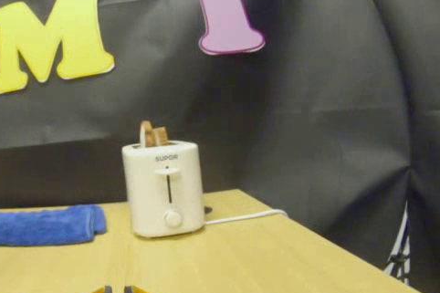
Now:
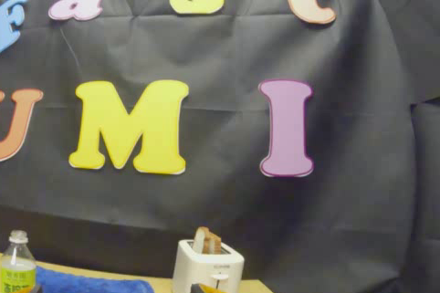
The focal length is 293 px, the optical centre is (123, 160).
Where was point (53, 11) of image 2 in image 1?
out of view
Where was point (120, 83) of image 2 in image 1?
[32, 0]
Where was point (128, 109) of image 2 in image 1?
[42, 21]
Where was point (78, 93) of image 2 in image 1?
out of view
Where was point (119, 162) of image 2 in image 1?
[42, 75]
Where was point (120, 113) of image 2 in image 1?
[35, 26]
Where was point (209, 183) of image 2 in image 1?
[145, 74]
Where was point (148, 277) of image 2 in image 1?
[104, 203]
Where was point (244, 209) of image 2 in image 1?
[193, 98]
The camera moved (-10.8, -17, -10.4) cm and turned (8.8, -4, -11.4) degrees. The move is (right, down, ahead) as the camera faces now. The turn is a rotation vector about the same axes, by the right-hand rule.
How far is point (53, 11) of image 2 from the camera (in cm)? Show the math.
Same point in image 1: out of view, so can't triangulate
Depth ≈ 103.9 cm
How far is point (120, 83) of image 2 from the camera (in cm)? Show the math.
Same point in image 1: (32, 0)
Lens distortion: too large to triangulate
Depth ≈ 90.1 cm
